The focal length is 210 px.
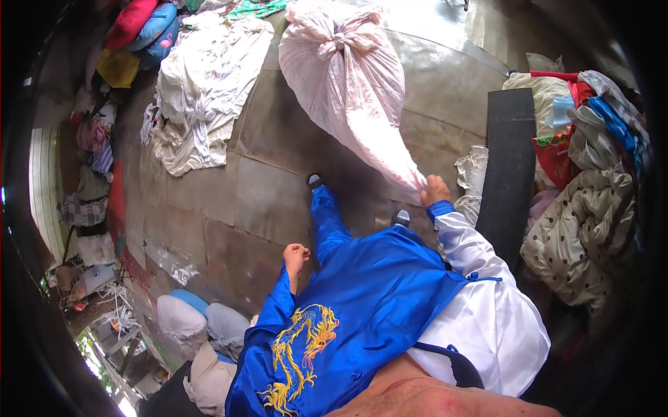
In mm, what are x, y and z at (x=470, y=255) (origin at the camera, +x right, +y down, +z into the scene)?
(334, 137, 414)

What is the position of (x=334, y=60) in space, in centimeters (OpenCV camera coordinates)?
(2.6, -71.1, 93.5)

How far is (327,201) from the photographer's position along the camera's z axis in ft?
4.182

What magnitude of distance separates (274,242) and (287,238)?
11.6 centimetres

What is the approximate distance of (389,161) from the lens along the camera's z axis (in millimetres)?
747

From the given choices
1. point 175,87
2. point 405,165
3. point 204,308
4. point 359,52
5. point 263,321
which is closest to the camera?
point 263,321

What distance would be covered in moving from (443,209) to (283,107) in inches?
48.36

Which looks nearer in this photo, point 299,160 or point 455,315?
point 455,315

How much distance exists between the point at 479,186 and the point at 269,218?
1480 millimetres

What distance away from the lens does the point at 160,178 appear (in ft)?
5.347

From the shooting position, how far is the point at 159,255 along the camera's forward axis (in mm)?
1881

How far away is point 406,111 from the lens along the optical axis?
1.279 m

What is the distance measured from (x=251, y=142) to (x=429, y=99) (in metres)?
1.297

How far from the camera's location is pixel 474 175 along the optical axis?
1.128 meters

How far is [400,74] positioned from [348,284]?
1.165 m

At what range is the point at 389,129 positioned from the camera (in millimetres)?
946

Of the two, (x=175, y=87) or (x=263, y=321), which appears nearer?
(x=263, y=321)

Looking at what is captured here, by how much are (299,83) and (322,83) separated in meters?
0.152

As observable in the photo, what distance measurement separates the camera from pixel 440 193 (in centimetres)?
53.6

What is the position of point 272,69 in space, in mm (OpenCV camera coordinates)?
(-413, -927, 1293)

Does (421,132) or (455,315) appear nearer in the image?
(455,315)

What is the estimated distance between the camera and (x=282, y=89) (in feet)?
4.312

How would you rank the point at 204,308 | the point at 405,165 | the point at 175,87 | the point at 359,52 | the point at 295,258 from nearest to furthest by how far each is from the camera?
the point at 295,258, the point at 405,165, the point at 359,52, the point at 175,87, the point at 204,308
